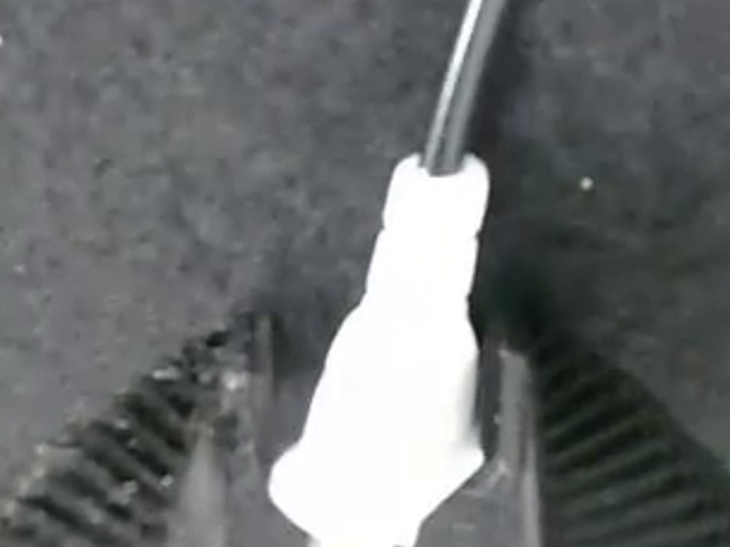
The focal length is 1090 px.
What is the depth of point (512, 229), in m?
0.10
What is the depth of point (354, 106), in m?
0.10
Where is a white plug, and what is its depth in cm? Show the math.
Pixel: (397, 394)
Edge pixels: (328, 354), (477, 415)
Apparent span = √((477 - 328)² + (415 - 354)²) = 161 px
Real span ≈ 1.7 cm
Depth = focal length · real span / apparent span = 1090 · 1.7 / 161 = 11.5 cm
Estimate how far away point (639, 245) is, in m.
0.10
